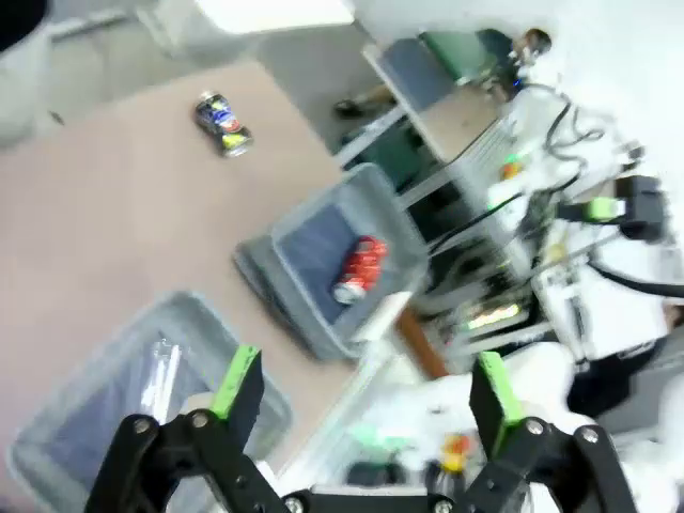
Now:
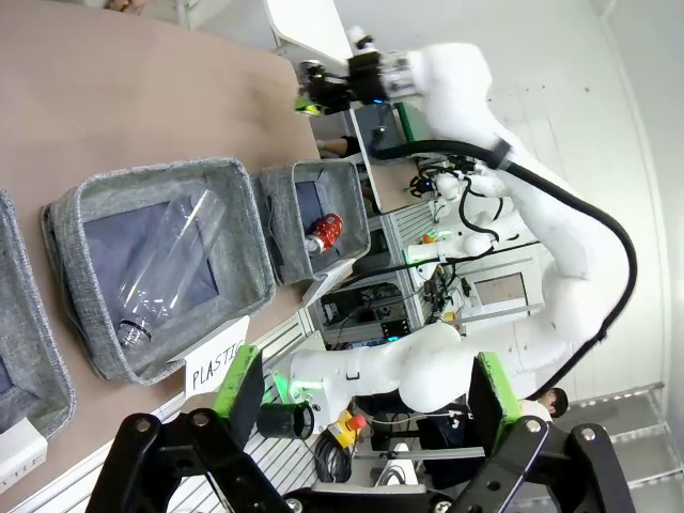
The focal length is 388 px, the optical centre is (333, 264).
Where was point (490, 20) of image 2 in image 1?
out of view
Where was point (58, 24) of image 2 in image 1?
out of view
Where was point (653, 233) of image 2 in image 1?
out of view
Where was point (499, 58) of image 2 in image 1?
out of view
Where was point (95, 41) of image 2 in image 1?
out of view
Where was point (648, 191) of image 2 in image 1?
out of view
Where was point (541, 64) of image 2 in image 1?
out of view
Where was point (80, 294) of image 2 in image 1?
out of view
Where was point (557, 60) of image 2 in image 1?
out of view
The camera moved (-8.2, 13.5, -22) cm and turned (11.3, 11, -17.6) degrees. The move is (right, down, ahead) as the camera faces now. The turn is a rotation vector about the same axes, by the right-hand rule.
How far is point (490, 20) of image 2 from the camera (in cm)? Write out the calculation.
Same point in image 1: out of view, so can't triangulate
Depth by eye: about 240.8 cm
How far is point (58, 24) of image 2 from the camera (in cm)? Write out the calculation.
Same point in image 1: out of view, so can't triangulate
Depth by eye: about 35.2 cm
